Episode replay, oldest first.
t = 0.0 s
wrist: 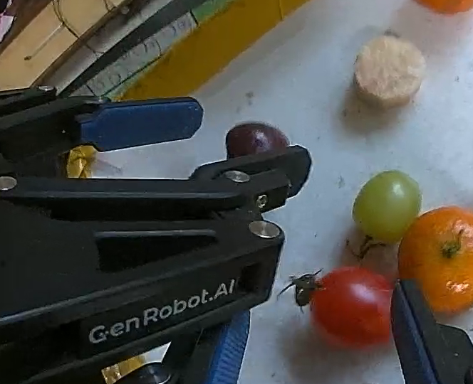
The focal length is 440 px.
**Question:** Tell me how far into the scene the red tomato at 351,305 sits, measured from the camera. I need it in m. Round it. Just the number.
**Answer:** 0.13

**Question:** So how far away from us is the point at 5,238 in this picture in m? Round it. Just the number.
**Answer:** 0.07

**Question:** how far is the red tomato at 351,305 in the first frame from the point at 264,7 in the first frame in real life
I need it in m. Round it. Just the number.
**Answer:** 0.14

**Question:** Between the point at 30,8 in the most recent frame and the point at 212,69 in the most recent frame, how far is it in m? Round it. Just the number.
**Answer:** 1.65

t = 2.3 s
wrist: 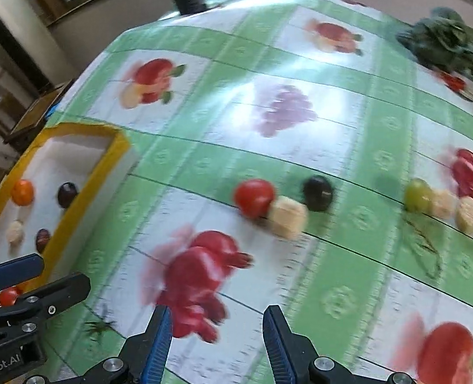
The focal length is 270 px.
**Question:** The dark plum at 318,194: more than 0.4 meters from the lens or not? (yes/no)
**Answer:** No.

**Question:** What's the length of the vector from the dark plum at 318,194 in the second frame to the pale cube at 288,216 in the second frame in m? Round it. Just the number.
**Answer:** 0.03

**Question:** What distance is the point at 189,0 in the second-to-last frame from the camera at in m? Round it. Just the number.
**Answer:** 0.27

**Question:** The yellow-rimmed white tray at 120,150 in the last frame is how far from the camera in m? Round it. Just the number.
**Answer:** 0.25

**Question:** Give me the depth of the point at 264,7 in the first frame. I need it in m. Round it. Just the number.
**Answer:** 0.19

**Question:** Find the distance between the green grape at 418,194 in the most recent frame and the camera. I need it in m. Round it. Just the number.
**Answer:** 0.18

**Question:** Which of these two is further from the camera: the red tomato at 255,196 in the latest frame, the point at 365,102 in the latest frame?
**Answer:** point at 365,102 in the latest frame

